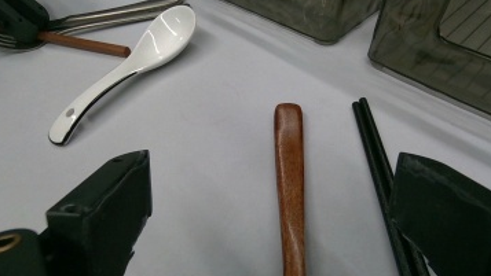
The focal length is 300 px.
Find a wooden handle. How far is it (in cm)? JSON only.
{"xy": [288, 111], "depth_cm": 16.7}
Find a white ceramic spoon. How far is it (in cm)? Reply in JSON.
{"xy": [167, 36], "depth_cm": 21.9}
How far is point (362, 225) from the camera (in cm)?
12.9
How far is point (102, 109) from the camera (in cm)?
19.8
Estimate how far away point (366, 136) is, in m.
0.16
